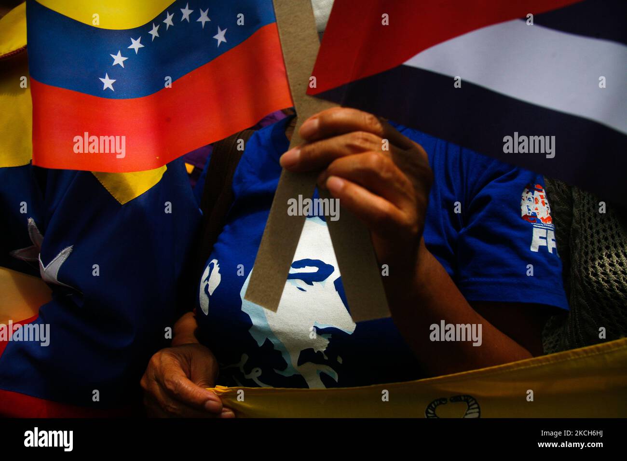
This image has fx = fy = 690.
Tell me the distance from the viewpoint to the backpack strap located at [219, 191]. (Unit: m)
0.757
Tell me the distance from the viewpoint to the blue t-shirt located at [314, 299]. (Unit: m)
0.630
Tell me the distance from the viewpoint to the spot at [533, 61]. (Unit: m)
0.494
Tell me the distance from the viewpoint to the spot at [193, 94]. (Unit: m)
0.564
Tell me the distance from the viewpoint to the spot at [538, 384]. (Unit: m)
0.561
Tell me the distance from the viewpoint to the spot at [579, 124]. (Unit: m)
0.490
